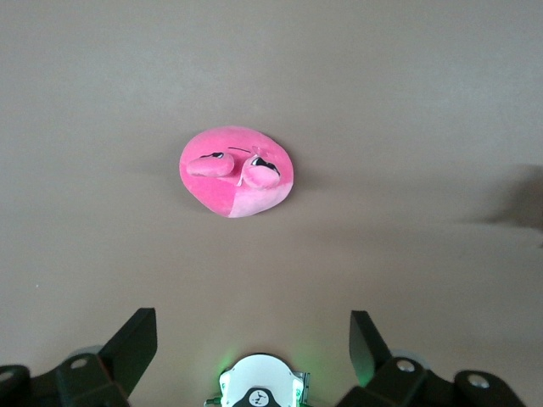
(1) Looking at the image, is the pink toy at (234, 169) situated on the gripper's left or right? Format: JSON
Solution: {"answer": "left"}
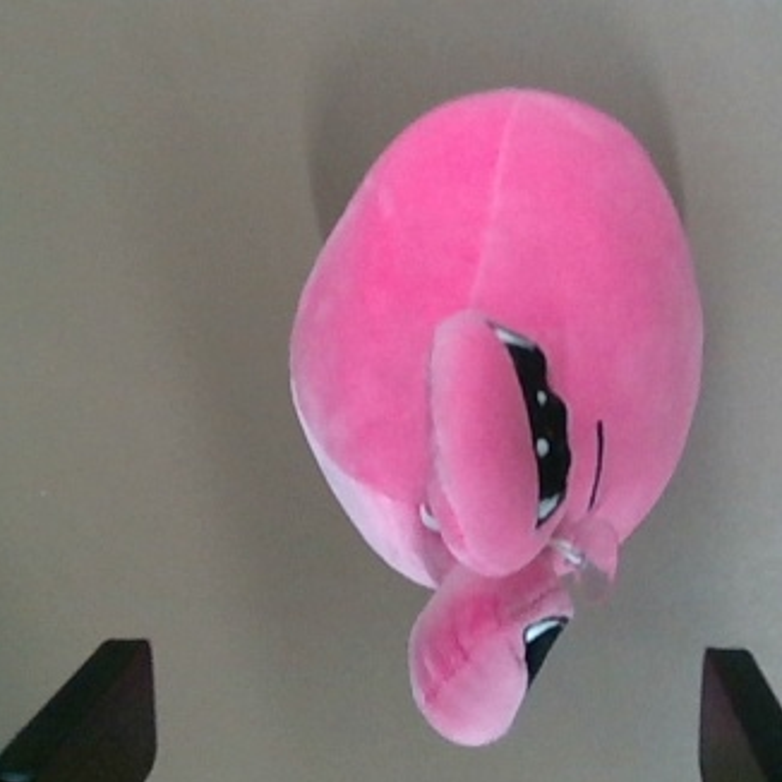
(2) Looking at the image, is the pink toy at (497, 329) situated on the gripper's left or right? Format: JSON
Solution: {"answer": "right"}
